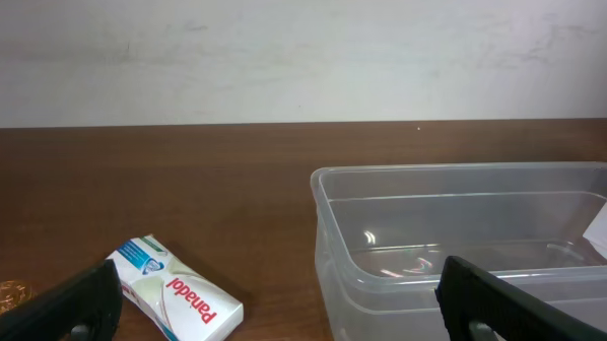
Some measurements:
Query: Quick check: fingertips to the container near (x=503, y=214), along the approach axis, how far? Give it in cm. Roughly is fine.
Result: About 21 centimetres
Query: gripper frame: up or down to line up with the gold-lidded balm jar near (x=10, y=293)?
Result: Down
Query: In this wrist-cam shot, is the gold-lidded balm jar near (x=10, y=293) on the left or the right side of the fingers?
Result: Left
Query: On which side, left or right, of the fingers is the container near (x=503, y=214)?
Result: Right
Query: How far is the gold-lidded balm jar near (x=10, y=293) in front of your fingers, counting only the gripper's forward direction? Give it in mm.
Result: About 89 millimetres
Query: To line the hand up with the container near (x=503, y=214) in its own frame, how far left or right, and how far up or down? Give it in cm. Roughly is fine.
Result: Right 23 centimetres, down 13 centimetres
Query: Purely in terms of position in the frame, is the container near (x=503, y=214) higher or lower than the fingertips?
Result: Higher
